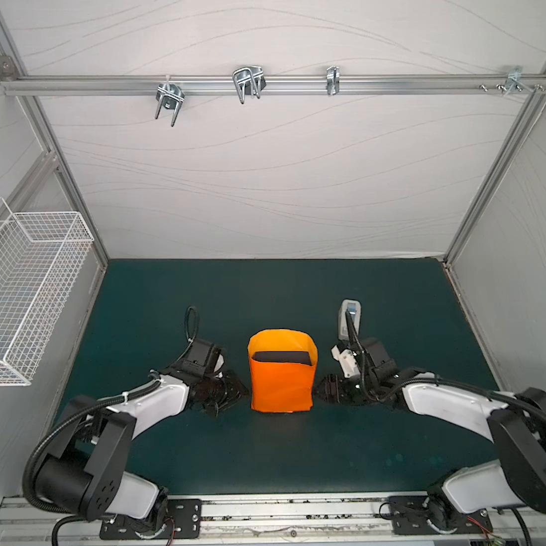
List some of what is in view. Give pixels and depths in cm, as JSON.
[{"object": "aluminium cross rail", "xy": [540, 83], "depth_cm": 80.8}]
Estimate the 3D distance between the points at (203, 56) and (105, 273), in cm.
73.9
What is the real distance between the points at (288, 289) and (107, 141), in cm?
67.0
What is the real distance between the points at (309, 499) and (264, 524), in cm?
10.9
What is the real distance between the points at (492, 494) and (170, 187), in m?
1.00
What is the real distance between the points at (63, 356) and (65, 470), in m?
0.68
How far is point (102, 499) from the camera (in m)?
0.44
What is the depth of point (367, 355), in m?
0.73
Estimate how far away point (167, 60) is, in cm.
81.1
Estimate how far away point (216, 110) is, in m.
0.89
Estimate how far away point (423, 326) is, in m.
1.07
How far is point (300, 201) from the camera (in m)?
1.10
